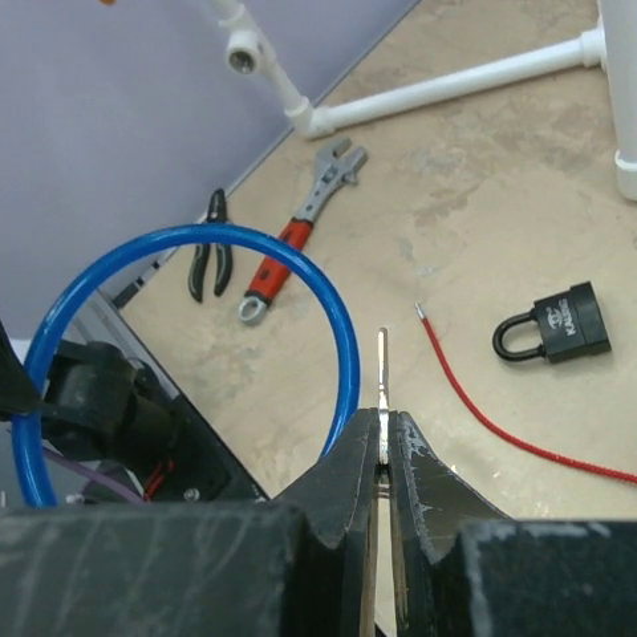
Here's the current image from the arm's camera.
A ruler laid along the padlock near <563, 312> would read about 8.6 cm.
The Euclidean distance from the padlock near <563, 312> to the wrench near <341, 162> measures 34.3 cm.
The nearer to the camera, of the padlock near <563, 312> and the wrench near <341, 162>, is the padlock.
